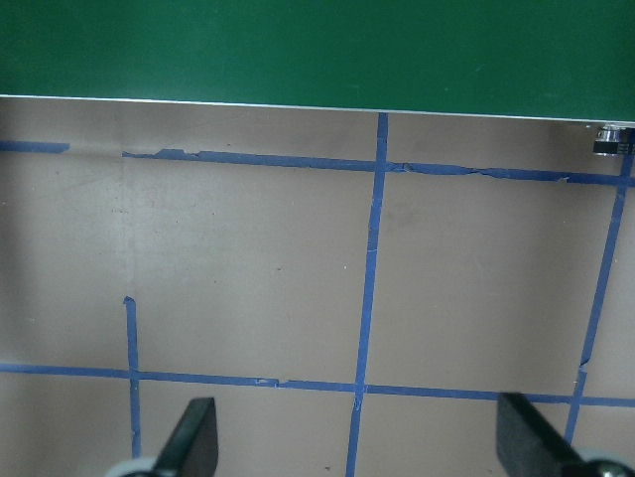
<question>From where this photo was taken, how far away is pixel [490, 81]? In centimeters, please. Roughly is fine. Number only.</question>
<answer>36</answer>
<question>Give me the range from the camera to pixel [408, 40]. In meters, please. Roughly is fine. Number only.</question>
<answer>0.35</answer>
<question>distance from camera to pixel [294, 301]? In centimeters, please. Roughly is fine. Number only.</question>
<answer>48</answer>
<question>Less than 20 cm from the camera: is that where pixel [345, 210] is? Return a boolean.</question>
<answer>false</answer>
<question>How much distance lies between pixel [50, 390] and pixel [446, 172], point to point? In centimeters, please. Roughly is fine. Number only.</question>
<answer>48</answer>
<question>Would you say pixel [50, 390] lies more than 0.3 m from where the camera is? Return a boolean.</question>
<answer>true</answer>
